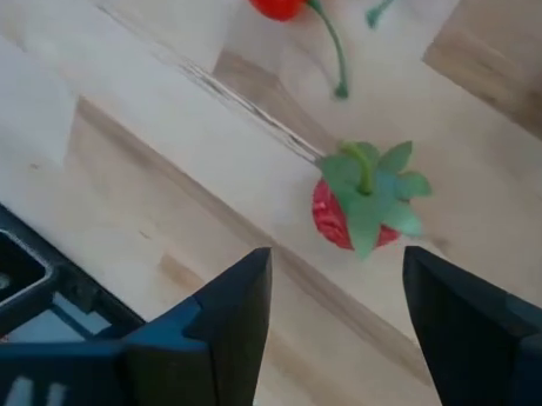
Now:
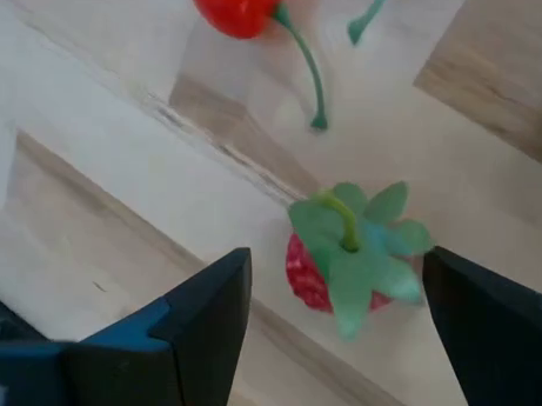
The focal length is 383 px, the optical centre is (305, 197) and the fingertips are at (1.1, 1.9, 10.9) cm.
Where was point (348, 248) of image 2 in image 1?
[363, 192]
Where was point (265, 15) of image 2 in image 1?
[300, 1]
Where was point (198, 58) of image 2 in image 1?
[240, 35]
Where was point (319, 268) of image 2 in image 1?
[339, 208]
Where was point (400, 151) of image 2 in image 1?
[408, 115]
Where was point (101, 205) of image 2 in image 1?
[147, 160]
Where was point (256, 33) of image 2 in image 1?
[291, 16]
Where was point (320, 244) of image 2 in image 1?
[340, 189]
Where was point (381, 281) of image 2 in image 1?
[389, 218]
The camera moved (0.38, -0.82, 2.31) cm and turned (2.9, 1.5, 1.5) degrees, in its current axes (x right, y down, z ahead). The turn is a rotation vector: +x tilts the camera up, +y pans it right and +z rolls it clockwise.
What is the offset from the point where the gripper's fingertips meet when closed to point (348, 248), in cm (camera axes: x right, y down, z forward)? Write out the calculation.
In image 1: (363, 192)
Lens distortion: small
Without the rotation = (363, 192) rotated by (-2.9, -1.5, -1.5) degrees = (353, 210)
Shift in y = 210 − 248 = -38 px
Pixels from centre = 210 − 197 = 13 px
Depth = (focal length × move down − pixels from centre × move ahead) / shift = (383 × (-0.82) − 13 × 2.31) / (-38) = (-314.06 − 30.03) / (-38) = -344.09 / (-38) = 9.1 cm
Right of the camera = (x − centre x) × depth / focal length = (348 − 305) × 9.1 / 383 = 1.0 cm
Down from the camera = (y − centre y) × depth / focal length = (248 − 197) × 9.1 / 383 = 1.2 cm
Offset = (right, down, depth) − fingertips = (1.0, 1.2, 9.1) − (1.1, 1.9, 10.9) = (-0.1, -0.7, -1.8) cm
Between the fingers? maybe
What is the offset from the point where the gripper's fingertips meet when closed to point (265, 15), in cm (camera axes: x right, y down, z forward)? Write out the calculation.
In image 1: (300, 1)
Lens distortion: small
Without the rotation = (300, 1) rotated by (-2.9, -1.5, -1.5) degrees = (285, 25)
Shift in x = 285 − 265 = 20 px
Pixels from centre = 285 − 305 = -20 px
Depth = (focal length × move right − pixels from centre × move ahead) / shift = (383 × 0.38 − (-20) × 2.31) / 20 = (145.54 − (-46.2)) / 20 = 191.74 / 20 = 9.6 cm
Right of the camera = (x − centre x) × depth / focal length = (265 − 305) × 9.6 / 383 = -1.0 cm
Down from the camera = (y − centre y) × depth / focal length = (15 − 197) × 9.6 / 383 = -4.6 cm
Offset = (right, down, depth) − fingertips = (-1.0, -4.6, 9.6) − (1.1, 1.9, 10.9) = (-2.1, -6.5, -1.3) cm
Between the fingers? no
